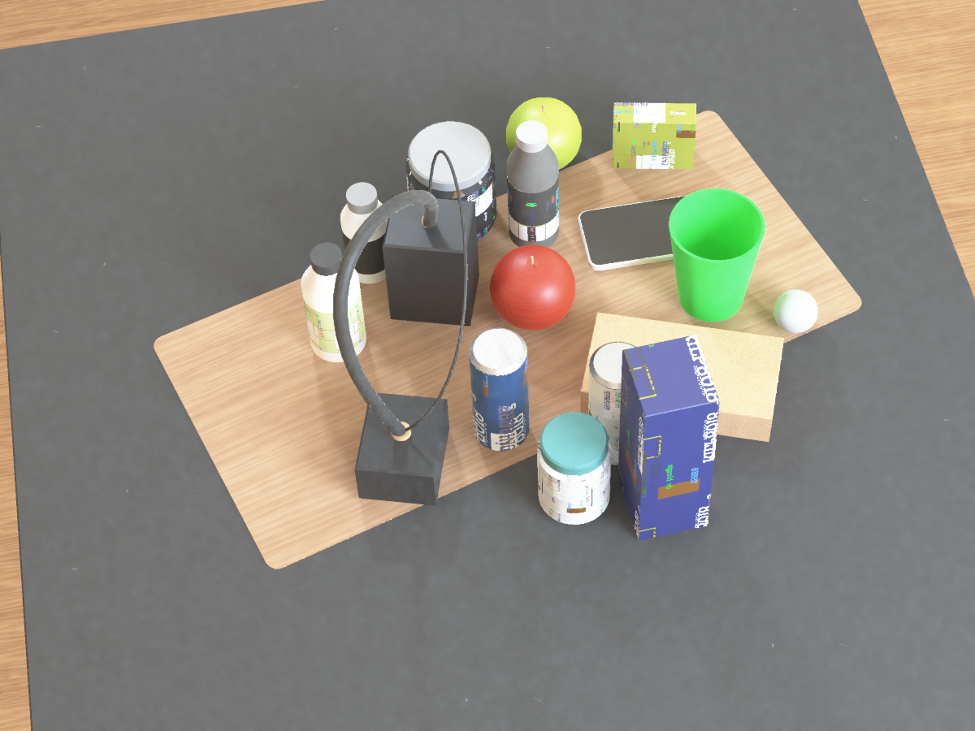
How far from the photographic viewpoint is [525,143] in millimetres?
2091

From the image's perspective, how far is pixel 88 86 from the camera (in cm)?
235.9

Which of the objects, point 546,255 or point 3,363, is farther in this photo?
point 3,363

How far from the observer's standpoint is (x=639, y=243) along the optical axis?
7.213ft

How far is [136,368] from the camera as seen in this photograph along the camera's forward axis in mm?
2139

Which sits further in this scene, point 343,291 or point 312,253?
point 312,253

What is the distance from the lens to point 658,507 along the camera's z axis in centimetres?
196.7

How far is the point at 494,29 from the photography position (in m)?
2.389

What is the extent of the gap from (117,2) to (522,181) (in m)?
1.771

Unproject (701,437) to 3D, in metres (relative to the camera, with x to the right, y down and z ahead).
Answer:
(0.186, 0.062, 1.888)

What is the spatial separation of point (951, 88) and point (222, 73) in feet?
5.152

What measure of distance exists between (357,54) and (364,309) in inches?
13.74

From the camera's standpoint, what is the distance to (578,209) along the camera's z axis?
7.340ft

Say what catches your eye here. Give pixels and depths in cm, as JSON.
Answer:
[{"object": "can", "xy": [500, 389], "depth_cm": 197.9}, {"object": "jar", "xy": [574, 468], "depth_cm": 194.1}]

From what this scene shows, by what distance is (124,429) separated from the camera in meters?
2.098

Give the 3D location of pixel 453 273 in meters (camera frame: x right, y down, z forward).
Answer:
(-0.032, -0.088, 2.085)

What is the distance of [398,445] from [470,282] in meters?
0.197

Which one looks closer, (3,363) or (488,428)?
(488,428)
